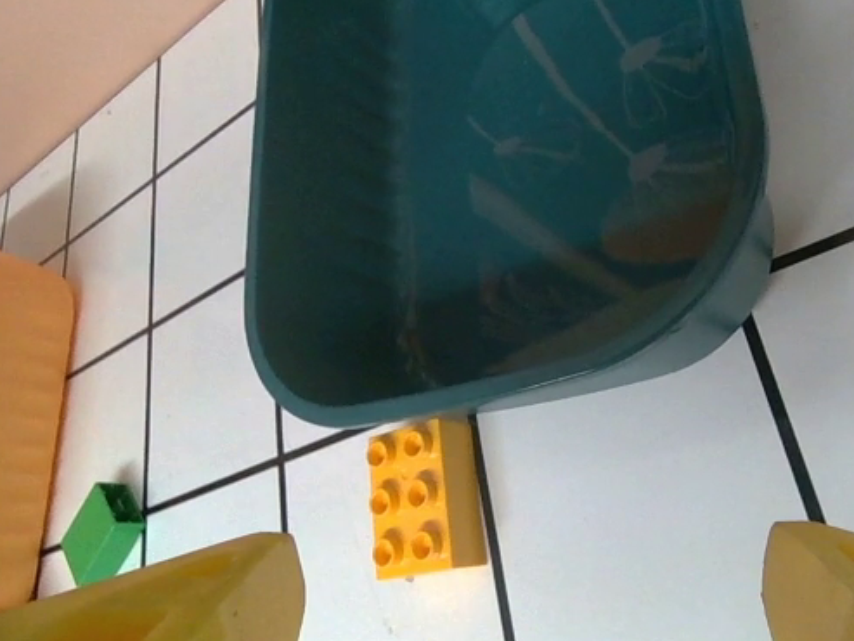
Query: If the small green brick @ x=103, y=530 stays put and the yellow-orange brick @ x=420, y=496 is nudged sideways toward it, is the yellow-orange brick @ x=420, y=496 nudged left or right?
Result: left
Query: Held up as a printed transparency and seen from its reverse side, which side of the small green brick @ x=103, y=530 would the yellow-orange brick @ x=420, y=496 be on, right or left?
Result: left
